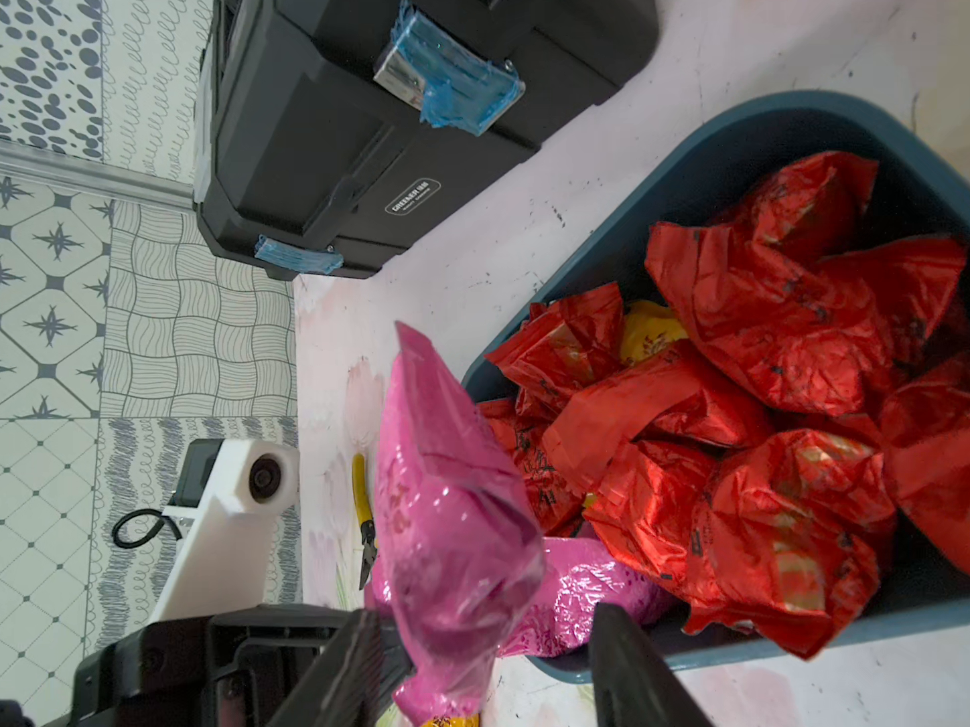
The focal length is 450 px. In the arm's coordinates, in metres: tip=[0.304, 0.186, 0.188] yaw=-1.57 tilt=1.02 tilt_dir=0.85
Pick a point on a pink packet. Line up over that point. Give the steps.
Pink packet: pixel (587, 578)
Going straight down, the gripper lands at: (707, 555)
Offset right in the picture ≈ -0.069 m
Offset up in the picture ≈ -0.025 m
Picture right, in the arm's axes = (cos(yaw), sin(yaw)) = (cos(-1.57), sin(-1.57)) = (0.001, -1.000)
Picture up, in the arm's axes = (-sin(yaw), cos(yaw)) = (1.000, 0.001)
Move = offset right · picture right + offset up · picture up = -0.069 · (0.001, -1.000) + (-0.025) · (1.000, 0.001) = (-0.025, 0.069) m
New position = tip + move = (0.304, 0.186) + (-0.025, 0.069) = (0.279, 0.255) m
Distance to move = √((-0.025)² + 0.069²) = 0.073 m
Lined up before moving (within 0.02 m)? 0.073 ≥ 0.02, so no
